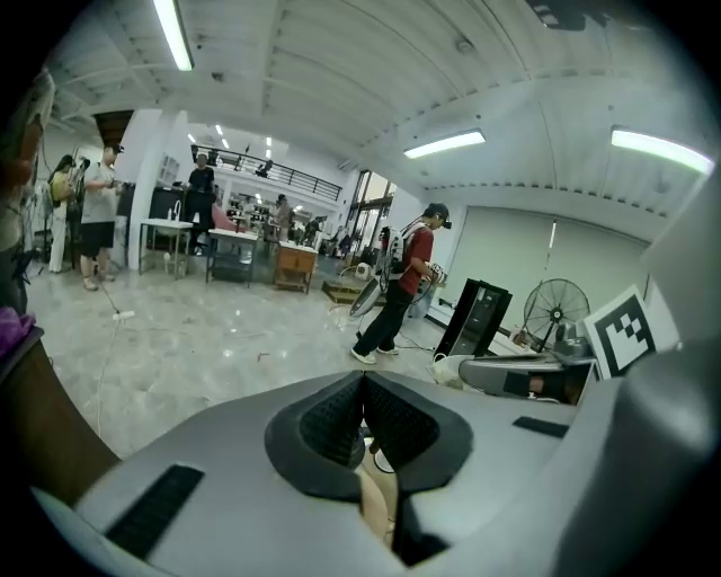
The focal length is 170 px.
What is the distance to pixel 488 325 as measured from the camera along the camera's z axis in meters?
1.171

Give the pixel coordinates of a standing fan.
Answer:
(558,311)

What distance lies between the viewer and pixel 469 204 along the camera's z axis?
2.921 m

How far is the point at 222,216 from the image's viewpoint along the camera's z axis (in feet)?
7.346

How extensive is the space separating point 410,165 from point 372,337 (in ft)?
10.626

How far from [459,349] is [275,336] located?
173.3cm

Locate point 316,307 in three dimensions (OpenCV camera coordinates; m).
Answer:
(-0.672, 0.287, 2.428)

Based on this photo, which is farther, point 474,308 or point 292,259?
point 292,259

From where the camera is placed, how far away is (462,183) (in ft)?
9.088

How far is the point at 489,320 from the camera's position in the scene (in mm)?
1162

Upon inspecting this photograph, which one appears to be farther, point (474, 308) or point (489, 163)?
point (489, 163)

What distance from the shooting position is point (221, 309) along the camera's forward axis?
1.557 metres

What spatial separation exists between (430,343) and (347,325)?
1.252m

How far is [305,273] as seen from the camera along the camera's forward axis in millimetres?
2976

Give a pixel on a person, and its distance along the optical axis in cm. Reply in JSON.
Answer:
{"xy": [400, 286], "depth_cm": 137.7}

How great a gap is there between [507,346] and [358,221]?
191.00 inches

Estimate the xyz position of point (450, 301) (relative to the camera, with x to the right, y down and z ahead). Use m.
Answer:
(1.830, 0.291, 3.308)

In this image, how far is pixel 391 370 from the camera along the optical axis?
151.6 cm

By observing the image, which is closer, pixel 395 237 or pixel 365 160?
pixel 395 237
